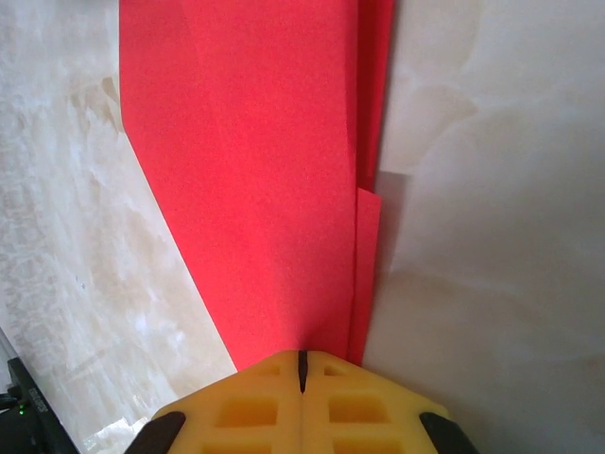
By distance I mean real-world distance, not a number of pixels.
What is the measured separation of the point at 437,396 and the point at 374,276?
26mm

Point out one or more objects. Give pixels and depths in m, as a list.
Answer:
- layered paper (255, 170): 0.087 m

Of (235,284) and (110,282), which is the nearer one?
(235,284)

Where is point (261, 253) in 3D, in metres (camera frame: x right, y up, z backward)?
(-0.010, -0.006, -0.093)

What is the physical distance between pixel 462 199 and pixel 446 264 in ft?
0.039

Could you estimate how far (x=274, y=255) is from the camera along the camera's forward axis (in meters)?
0.089

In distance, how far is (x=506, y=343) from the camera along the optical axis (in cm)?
6.2

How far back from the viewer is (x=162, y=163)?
0.118 meters

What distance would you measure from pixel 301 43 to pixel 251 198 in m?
0.036

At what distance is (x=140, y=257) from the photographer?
0.492 feet

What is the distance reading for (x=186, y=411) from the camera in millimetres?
64

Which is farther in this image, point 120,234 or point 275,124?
point 120,234

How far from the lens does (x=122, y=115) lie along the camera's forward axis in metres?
0.130

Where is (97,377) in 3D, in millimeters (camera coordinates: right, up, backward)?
(-126, -90, -226)

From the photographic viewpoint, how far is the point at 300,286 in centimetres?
8.6

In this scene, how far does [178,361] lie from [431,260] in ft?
0.383

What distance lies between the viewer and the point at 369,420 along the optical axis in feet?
0.236

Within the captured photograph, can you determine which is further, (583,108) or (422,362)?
(422,362)
